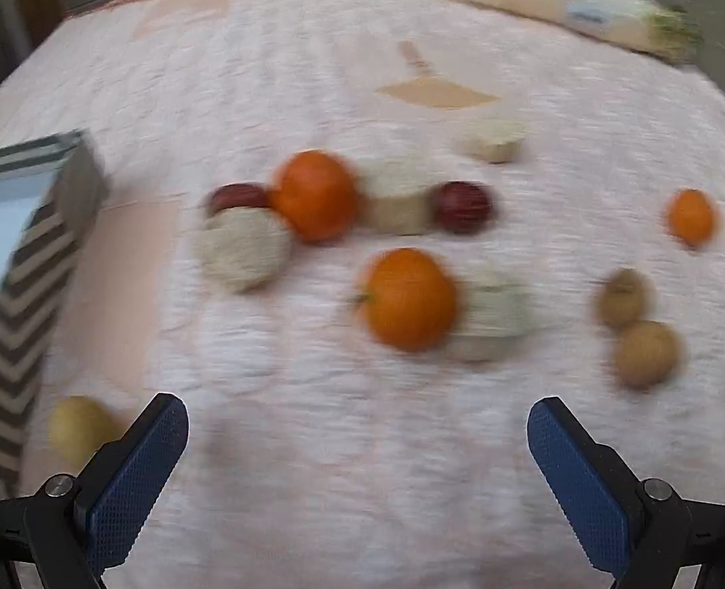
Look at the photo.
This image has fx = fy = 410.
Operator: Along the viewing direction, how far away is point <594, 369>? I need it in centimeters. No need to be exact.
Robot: 14 cm.
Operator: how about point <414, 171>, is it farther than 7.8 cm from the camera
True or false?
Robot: True.
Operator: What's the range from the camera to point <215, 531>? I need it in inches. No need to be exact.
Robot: 4 in.
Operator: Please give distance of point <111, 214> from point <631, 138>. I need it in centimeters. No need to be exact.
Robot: 32 cm.
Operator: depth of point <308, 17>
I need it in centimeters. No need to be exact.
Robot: 30 cm.
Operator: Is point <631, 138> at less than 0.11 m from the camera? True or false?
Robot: False.
